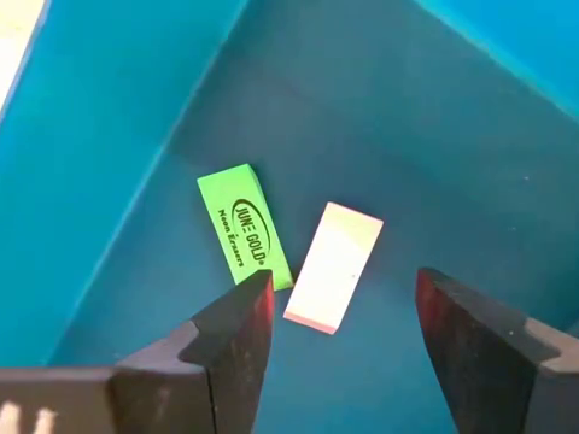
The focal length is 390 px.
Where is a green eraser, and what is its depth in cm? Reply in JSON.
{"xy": [230, 192], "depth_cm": 13.7}
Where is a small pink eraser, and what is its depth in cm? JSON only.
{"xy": [349, 229], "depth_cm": 14.0}
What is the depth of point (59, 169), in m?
0.100
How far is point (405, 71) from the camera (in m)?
0.131
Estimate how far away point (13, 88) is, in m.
0.074
